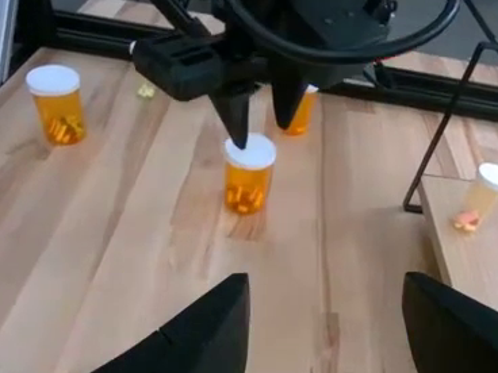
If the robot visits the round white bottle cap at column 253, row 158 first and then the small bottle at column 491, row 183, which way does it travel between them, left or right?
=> Right.
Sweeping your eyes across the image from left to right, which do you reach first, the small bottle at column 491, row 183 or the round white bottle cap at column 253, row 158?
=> The round white bottle cap.
